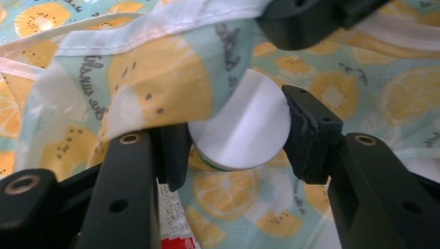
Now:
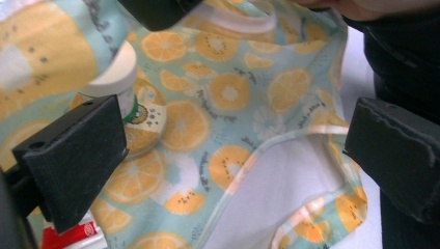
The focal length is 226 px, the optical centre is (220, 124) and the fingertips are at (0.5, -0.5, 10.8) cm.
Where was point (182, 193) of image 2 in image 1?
[275, 212]
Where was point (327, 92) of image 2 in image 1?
out of view
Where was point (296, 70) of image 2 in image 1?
[433, 69]
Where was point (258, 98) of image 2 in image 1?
[369, 103]
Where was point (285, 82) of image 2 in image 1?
[412, 85]
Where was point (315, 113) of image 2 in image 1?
out of view
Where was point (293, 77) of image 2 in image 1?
[426, 79]
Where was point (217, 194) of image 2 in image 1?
[313, 218]
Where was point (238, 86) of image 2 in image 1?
[343, 88]
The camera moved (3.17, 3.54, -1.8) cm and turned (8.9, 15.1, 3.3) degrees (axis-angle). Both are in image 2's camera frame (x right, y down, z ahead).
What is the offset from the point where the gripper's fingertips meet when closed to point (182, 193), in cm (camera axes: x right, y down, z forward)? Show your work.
In image 1: (275, 212)
Lens distortion: small
Without the rotation = (275, 212) rotated by (-8.9, -15.1, -3.3) degrees = (222, 250)
Disparity in y = 250 - 193 = 57 px
Pixels from centre = 250 - 124 = 126 px
Depth = (focal length · move down - pixels from centre · move ahead) / disparity = (226 · 3.54 - 126 · (-1.8)) / 57 = (800.04 - (-226.8)) / 57 = 1026.84 / 57 = 18.0 cm
Right of the camera = (x - centre x) · depth / focal length = (182 - 220) · 18.0 / 226 = -3.0 cm
Down from the camera = (y - centre y) · depth / focal length = (193 - 124) · 18.0 / 226 = 5.5 cm
From the fingertips = (right, down, depth) - fingertips = (-3.0, 5.5, 18.0) - (0.5, -0.5, 10.8) = (-3.5, 6.0, 7.2) cm
Would the fingertips close on that exact spot? no
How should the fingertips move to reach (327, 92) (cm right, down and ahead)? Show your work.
In image 1: out of view, so can't triangulate
Estimated depth ≈ 21.5 cm
Right of the camera = (x - centre x) · depth / focal length = (327 - 220) · 21.5 / 226 = 10.2 cm
Down from the camera = (y - centre y) · depth / focal length = (92 - 124) · 21.5 / 226 = -3.0 cm
From the fingertips = (right, down, depth) - fingertips = (10.2, -3.0, 21.5) - (0.5, -0.5, 10.8) = (9.7, -2.5, 10.7) cm
Would the fingertips close on that exact spot? no
